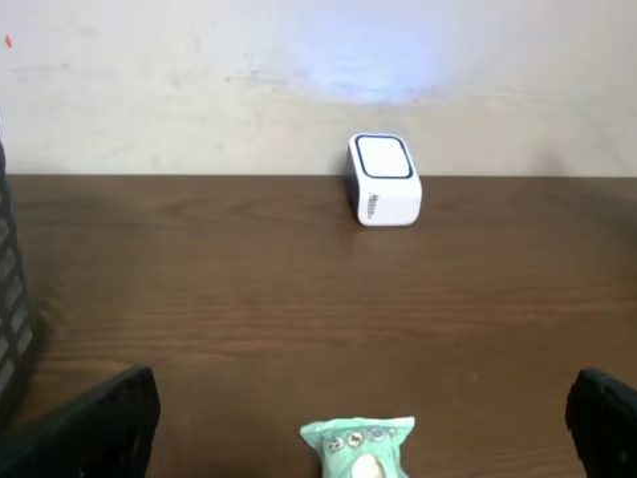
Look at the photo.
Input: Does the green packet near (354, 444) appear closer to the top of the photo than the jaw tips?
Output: No.
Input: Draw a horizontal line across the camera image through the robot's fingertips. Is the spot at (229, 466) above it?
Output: No.
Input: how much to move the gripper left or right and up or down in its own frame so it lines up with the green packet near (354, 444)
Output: 0.3 cm to the left; 19.2 cm down.
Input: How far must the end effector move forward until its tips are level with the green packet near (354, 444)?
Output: Around 14.0 cm.
